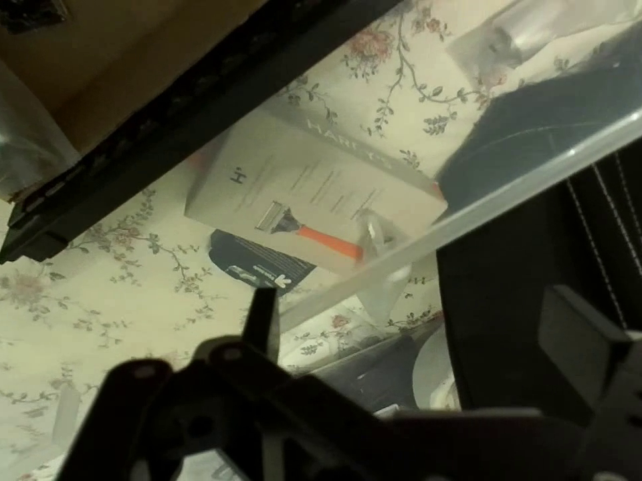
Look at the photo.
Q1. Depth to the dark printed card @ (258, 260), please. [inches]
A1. about 18.7 in

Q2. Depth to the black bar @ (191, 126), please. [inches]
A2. about 10.6 in

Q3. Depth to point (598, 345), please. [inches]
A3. about 5.0 in

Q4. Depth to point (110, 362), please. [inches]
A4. about 21.7 in

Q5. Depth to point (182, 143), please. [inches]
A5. about 10.8 in

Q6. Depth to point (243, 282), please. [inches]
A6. about 19.6 in

